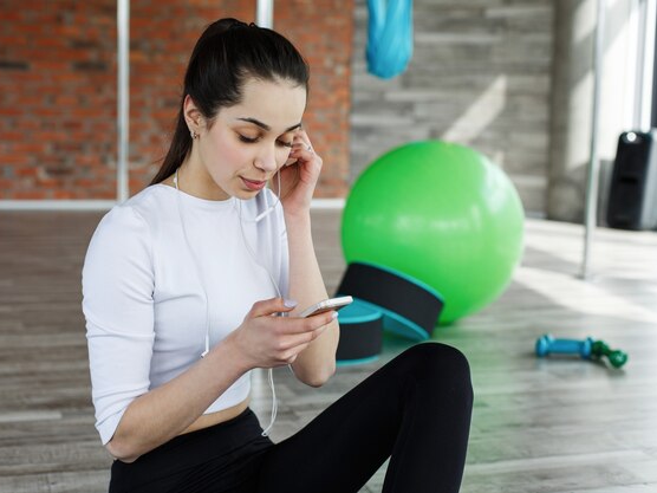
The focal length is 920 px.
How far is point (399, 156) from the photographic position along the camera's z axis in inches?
141

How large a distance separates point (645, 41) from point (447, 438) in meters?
6.64

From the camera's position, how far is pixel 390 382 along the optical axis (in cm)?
140

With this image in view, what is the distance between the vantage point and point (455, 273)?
342 cm

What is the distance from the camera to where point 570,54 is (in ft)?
25.2

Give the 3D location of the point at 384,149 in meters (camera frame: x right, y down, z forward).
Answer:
(0.50, -0.87, 8.24)

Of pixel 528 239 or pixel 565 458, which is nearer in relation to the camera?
pixel 565 458

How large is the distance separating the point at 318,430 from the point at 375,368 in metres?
1.67

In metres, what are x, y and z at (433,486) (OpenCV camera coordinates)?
(0.15, 0.33, 1.28)

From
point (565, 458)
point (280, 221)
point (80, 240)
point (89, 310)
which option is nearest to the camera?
point (89, 310)

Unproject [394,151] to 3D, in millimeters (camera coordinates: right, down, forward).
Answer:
(261, -376, 3651)

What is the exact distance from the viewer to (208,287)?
141cm

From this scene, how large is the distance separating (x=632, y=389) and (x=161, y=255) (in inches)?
79.8

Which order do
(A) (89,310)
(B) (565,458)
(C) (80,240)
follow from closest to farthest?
(A) (89,310), (B) (565,458), (C) (80,240)

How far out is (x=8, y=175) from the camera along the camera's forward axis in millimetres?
7593

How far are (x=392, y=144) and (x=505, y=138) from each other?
99 centimetres

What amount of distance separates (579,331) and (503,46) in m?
4.96

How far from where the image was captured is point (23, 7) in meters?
7.45

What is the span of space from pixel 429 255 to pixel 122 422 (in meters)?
2.25

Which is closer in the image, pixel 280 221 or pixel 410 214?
pixel 280 221

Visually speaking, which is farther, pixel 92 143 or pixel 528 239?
pixel 92 143

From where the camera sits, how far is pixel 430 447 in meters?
1.30

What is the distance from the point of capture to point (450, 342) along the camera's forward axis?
3463mm
